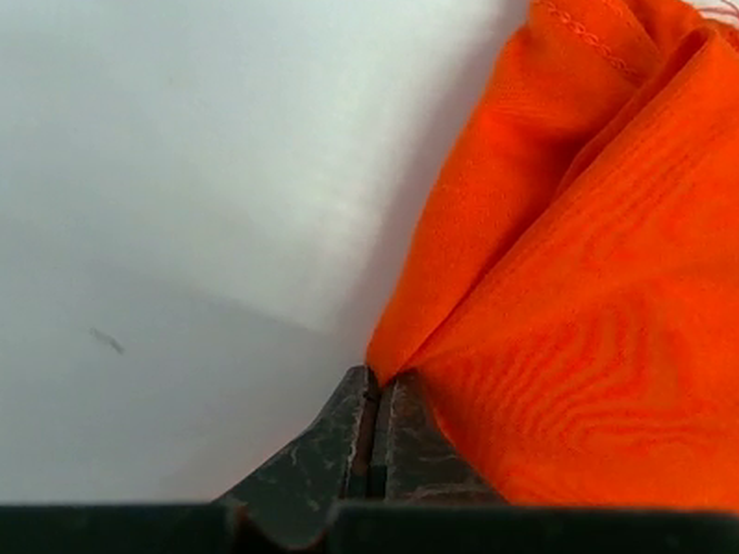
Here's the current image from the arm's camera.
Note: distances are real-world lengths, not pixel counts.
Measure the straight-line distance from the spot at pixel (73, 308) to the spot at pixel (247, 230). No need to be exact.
36 millimetres.
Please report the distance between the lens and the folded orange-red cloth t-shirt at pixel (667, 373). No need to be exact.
149 millimetres.
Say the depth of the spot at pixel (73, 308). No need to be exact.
142 millimetres.
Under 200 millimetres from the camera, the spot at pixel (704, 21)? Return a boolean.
True
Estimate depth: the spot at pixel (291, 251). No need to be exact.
147 millimetres.
